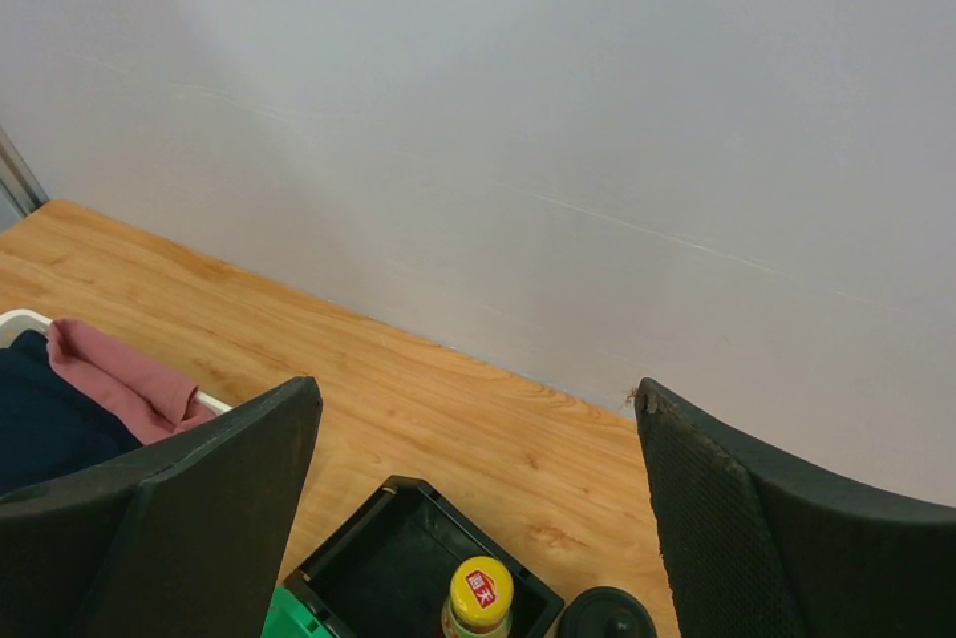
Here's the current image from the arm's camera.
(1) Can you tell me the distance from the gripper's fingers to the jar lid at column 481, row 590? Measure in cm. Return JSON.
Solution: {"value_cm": 19.5}
